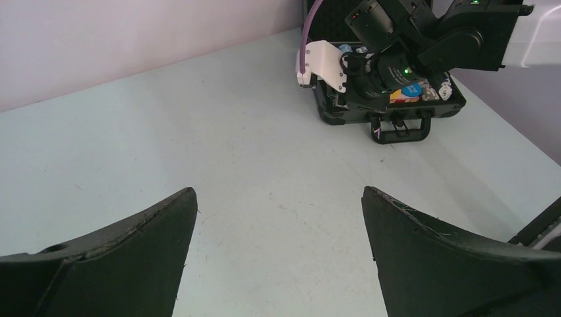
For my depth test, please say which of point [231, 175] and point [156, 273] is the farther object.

point [231, 175]

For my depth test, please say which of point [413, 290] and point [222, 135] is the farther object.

point [222, 135]

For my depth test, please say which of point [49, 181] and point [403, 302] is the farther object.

point [49, 181]

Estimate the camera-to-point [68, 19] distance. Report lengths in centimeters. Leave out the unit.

50.3

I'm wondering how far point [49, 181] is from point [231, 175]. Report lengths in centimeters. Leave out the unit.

31.5

